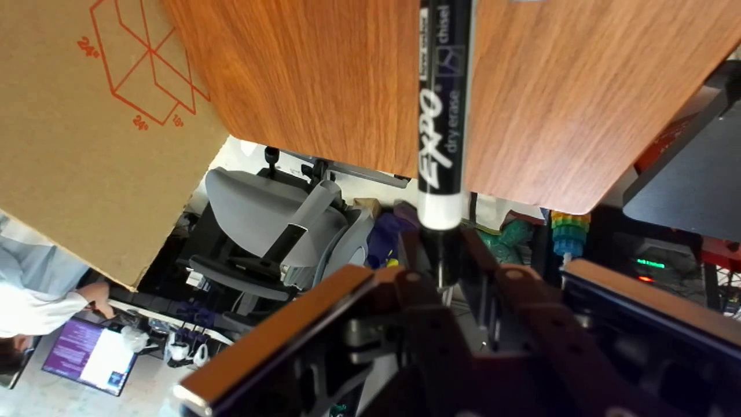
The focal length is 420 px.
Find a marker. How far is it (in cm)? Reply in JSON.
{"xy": [436, 30], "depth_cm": 12.7}
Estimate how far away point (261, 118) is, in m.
0.38
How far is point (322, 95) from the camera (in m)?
0.33
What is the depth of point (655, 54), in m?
0.22
